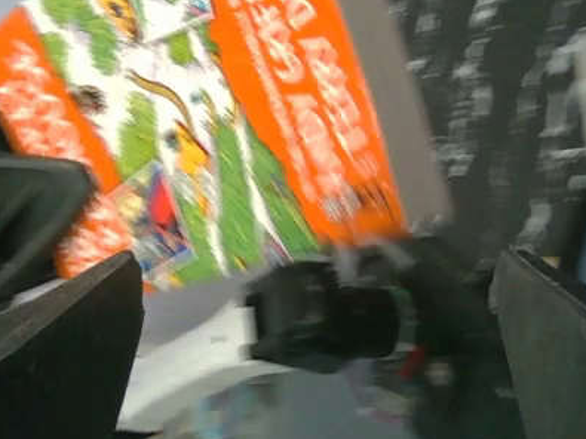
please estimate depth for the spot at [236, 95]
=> 19.7 cm.
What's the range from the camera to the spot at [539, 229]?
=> 43.1 cm.
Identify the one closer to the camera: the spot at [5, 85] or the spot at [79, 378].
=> The spot at [79, 378].
